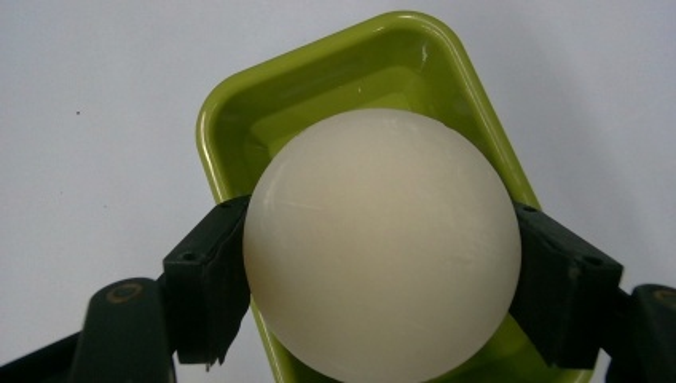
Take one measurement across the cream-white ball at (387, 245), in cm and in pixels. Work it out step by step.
Actual size ~ 6.1 cm
Opposite edges: (244, 245), (518, 245)
Size in pixels = 518 - 244 = 274 px
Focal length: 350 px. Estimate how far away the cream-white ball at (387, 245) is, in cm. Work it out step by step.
Depth = focal length * actual size / size in pixels = 350 * 6.1 / 274 = 7.8 cm
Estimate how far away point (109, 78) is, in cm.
15.9
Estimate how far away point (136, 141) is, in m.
0.153
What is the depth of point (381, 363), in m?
0.073
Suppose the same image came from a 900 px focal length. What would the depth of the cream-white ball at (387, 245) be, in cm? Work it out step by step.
Depth = focal length * actual size / size in pixels = 900 * 6.1 / 274 = 20.0 cm
